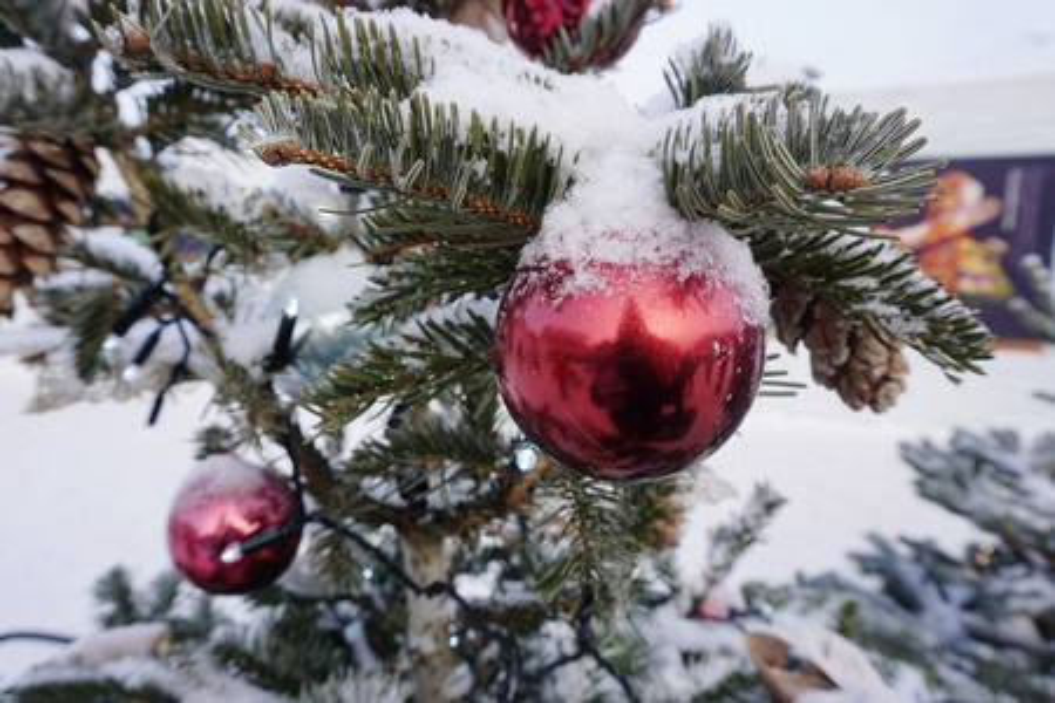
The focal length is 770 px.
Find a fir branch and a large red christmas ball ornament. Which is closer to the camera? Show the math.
Fir branch: at (418, 153), depth ≈ 19.9 cm
Large red christmas ball ornament: at (627, 369), depth ≈ 22.4 cm
Compare the depths: 19.9 < 22.4
Closer: fir branch
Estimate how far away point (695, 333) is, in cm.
22.2
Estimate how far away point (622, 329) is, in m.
0.220
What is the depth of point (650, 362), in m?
0.223
